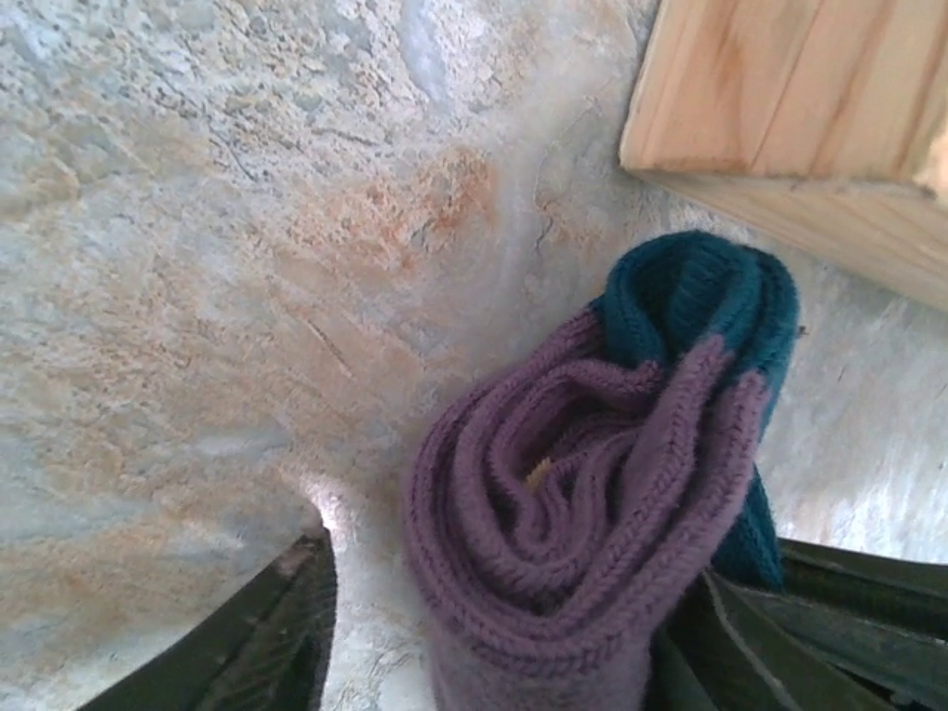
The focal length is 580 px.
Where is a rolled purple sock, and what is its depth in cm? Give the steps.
Pixel: (578, 502)
Edges: (414, 471), (757, 471)
Span in pixels = 757 − 414 = 343 px
Physical span ≈ 4.7 cm
Depth = focal length × physical span / span in pixels = 580 × 4.7 / 343 = 7.9 cm
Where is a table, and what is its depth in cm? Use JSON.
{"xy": [224, 237], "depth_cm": 7.6}
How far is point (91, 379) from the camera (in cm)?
7.4
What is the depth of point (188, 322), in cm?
7.7
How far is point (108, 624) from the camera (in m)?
0.084
